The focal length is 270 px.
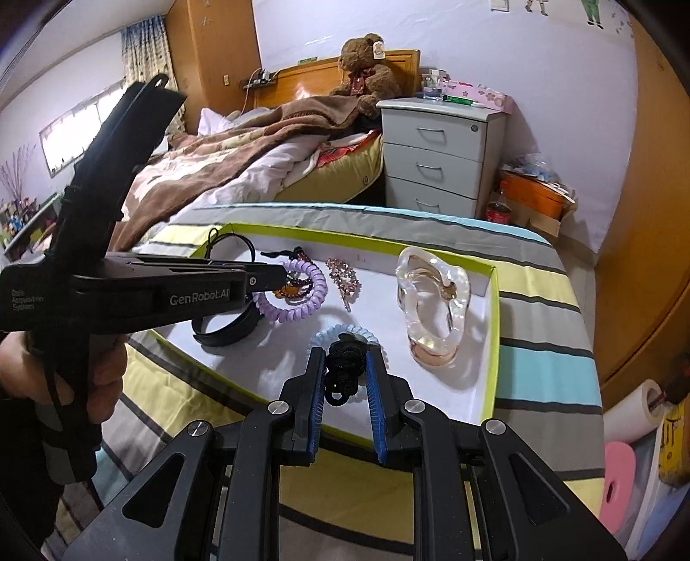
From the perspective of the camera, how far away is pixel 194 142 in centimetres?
124.0

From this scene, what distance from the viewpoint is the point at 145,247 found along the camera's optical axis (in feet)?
1.135

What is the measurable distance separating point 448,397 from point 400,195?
980 millimetres

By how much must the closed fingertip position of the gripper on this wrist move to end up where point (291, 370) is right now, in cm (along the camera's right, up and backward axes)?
(-3.7, -2.0, -4.9)

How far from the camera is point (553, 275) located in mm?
215

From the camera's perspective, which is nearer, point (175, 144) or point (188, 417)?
point (188, 417)

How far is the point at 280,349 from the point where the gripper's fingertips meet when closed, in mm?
78

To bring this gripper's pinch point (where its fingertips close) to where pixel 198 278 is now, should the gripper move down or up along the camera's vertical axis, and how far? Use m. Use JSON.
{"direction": "up", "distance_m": 0.040}

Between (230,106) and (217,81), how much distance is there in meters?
0.261

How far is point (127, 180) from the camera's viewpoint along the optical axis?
0.069 meters

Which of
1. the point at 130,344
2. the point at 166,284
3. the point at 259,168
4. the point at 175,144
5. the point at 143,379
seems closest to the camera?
the point at 166,284

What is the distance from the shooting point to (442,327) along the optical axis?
19.0 cm

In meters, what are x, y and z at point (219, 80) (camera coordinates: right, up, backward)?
(-0.973, 1.647, -1.425)

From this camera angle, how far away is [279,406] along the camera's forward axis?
0.253ft

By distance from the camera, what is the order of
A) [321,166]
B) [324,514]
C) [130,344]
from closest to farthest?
[324,514], [130,344], [321,166]

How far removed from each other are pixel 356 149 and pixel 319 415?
98.7 cm

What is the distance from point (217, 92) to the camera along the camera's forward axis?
58.29 inches

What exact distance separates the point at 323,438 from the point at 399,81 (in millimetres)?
1363

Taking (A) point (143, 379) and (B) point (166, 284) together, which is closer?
(B) point (166, 284)

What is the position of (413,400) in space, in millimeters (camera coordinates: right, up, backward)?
(23, -37, -81)

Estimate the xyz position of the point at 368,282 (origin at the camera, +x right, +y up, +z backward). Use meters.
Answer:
(0.022, 0.006, -0.232)

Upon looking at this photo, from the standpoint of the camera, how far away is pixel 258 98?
1683 mm

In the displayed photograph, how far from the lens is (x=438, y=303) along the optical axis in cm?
20.7

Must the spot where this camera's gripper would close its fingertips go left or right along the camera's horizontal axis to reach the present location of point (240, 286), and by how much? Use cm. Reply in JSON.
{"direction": "left", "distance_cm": 4.5}

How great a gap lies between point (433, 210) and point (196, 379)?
0.975 metres

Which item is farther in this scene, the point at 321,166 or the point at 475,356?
the point at 321,166

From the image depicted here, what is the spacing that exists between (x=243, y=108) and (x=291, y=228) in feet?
7.153
